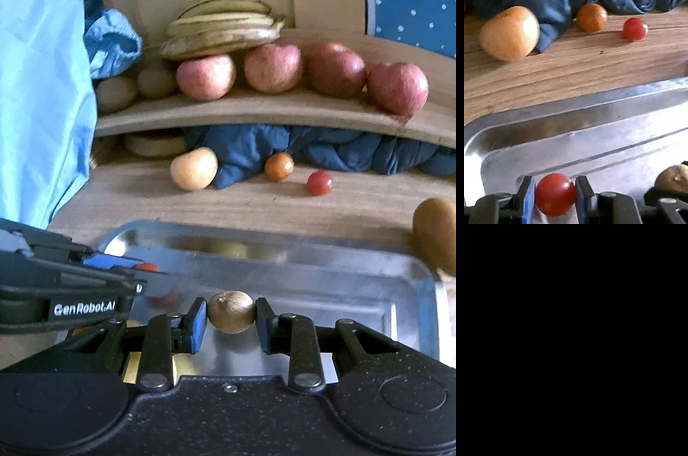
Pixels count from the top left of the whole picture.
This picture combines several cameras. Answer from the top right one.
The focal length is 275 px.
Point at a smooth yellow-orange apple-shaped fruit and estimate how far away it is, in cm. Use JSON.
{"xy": [509, 34], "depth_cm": 19.8}
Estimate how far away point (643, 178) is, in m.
0.192
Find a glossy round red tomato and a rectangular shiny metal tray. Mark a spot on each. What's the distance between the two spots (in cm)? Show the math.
Glossy round red tomato: pixel (555, 192), depth: about 13.9 cm
Rectangular shiny metal tray: pixel (589, 119), depth: about 20.1 cm
Offset across the image: about 4.5 cm
Depth offset = 20.1 - 13.9 = 6.2 cm
Straight-line distance = sqrt(offset across the image^2 + depth offset^2) = sqrt(4.5^2 + 6.2^2) = 7.7 cm
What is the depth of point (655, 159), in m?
0.201
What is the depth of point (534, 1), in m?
0.222
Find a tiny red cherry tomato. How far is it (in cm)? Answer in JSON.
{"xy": [635, 29], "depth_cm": 25.4}
